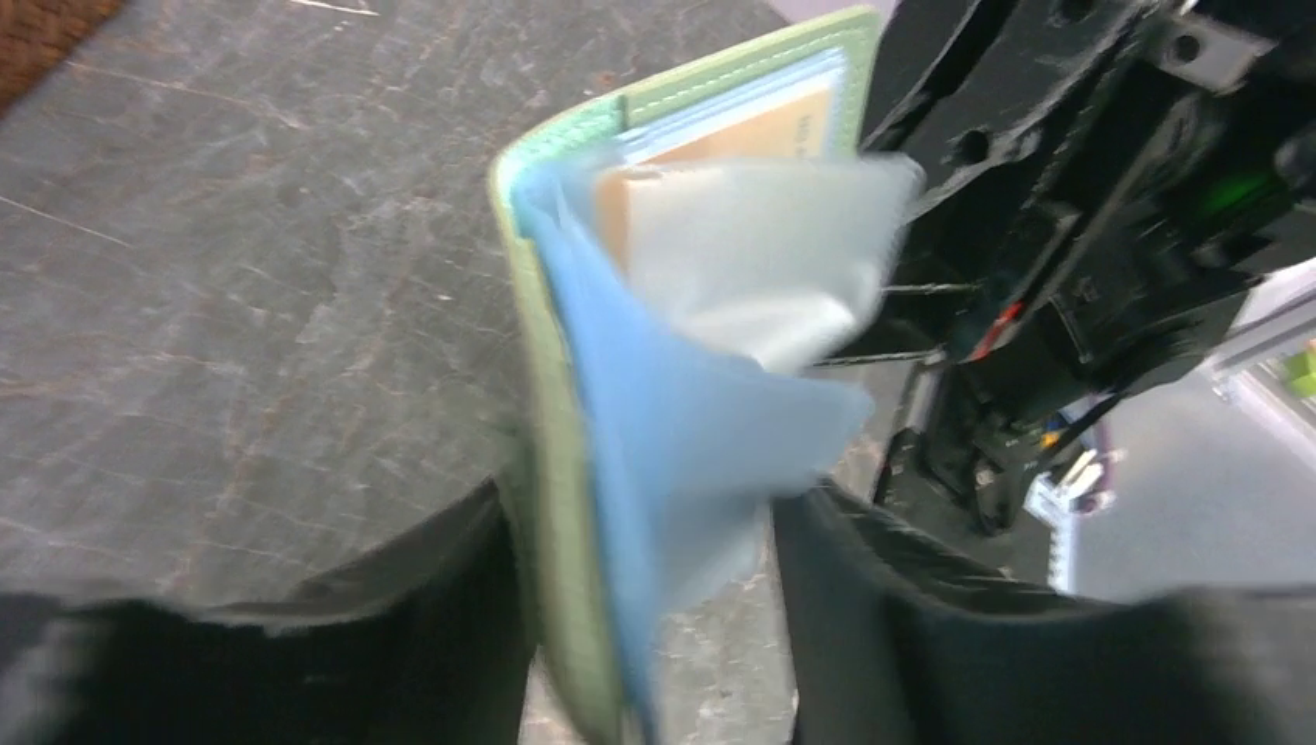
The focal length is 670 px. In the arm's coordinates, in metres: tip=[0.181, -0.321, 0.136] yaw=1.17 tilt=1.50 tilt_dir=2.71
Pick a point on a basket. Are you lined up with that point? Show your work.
Basket: at (34, 53)
Going straight down, the gripper lands at: (520, 608)
Offset right in the picture ≈ -0.211 m
Offset up in the picture ≈ 0.173 m
Picture right, in the arm's axes = (cos(yaw), sin(yaw)) = (cos(1.17), sin(1.17)) = (0.390, 0.921)
Picture up, in the arm's axes = (-sin(yaw), cos(yaw)) = (-0.921, 0.390)
Move = offset right * picture right + offset up * picture up = -0.211 * (0.390, 0.921) + 0.173 * (-0.921, 0.390) = (-0.242, -0.127) m
Goal = tip + move = (0.181, -0.321) + (-0.242, -0.127) = (-0.061, -0.448) m
Distance to move = sqrt((-0.242)^2 + (-0.127)^2) = 0.273 m
Lined up (within 0.02 m)? 0.273 >= 0.02, so no
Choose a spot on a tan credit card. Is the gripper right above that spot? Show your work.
Tan credit card: at (782, 131)
Going straight down, the gripper lands at: (520, 608)
Offset right in the picture ≈ -0.001 m
Offset up in the picture ≈ 0.039 m
Picture right, in the arm's axes = (cos(yaw), sin(yaw)) = (cos(1.17), sin(1.17)) = (0.390, 0.921)
Picture up, in the arm's axes = (-sin(yaw), cos(yaw)) = (-0.921, 0.390)
Move = offset right * picture right + offset up * picture up = -0.001 * (0.390, 0.921) + 0.039 * (-0.921, 0.390) = (-0.036, 0.014) m
Goal = tip + move = (0.181, -0.321) + (-0.036, 0.014) = (0.145, -0.307) m
Distance to move = sqrt((-0.036)^2 + 0.014^2) = 0.039 m
Lined up (within 0.02 m)? 0.039 >= 0.02, so no
